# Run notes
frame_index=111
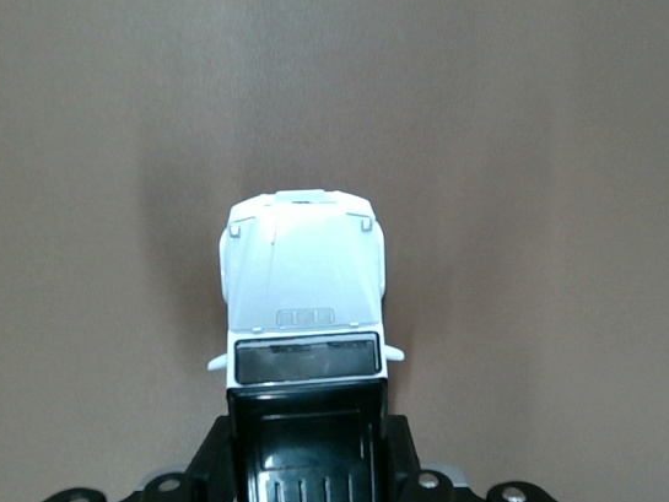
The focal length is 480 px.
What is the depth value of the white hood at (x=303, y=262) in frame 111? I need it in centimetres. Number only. 14.0
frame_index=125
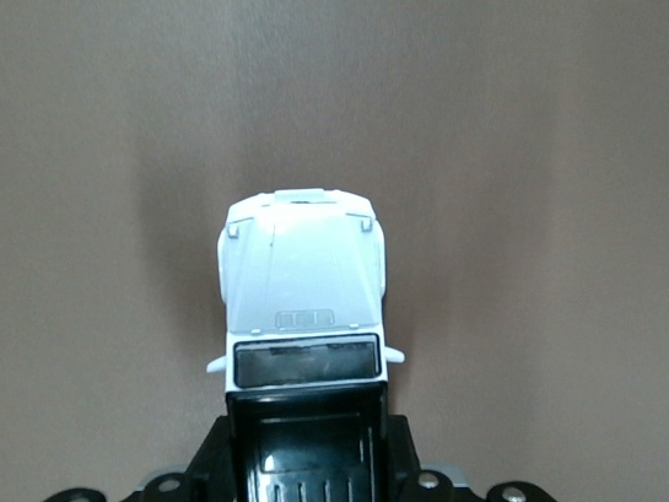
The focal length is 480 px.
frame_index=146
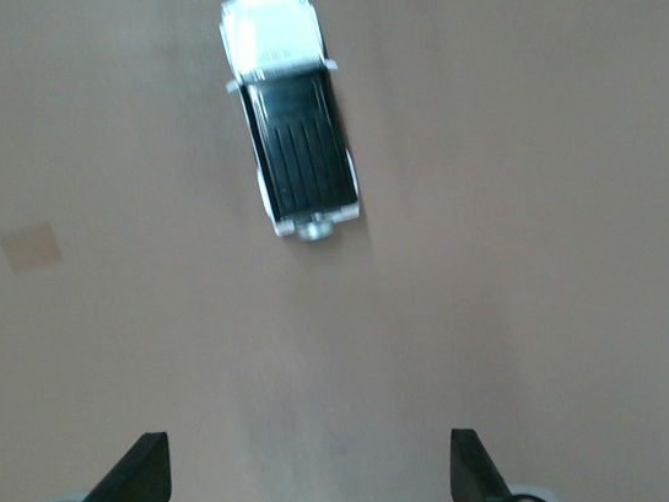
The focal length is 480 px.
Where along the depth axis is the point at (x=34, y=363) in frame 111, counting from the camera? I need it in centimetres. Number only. 16.8
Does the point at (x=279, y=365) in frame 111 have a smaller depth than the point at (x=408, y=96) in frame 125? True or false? true
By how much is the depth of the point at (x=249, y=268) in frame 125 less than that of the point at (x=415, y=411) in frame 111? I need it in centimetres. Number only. 4.0
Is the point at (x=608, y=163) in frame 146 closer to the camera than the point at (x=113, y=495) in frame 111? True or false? false
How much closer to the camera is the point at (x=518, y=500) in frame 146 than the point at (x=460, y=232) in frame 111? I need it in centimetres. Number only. 6.9
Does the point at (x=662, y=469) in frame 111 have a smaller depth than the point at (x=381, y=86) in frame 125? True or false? false
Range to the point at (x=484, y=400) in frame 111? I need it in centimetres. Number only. 18.2
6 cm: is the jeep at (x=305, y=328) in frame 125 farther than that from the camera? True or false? true
